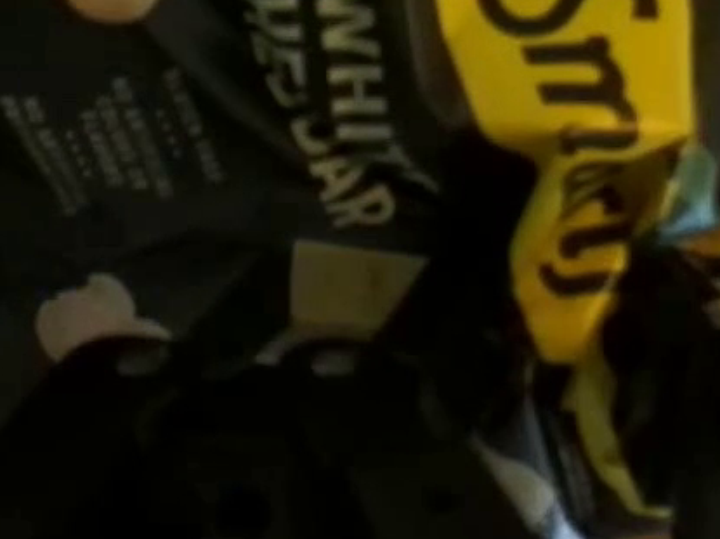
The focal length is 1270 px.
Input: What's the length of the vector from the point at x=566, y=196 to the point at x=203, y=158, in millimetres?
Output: It comes to 38 mm.
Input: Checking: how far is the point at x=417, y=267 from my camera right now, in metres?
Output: 0.139 m.
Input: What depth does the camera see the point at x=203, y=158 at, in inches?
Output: I'd say 5.2 in.
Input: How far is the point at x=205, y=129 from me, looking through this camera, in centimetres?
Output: Its depth is about 13.1 cm.
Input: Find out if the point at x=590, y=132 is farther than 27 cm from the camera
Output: No
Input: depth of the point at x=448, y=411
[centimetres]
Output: About 12.1 cm from the camera.
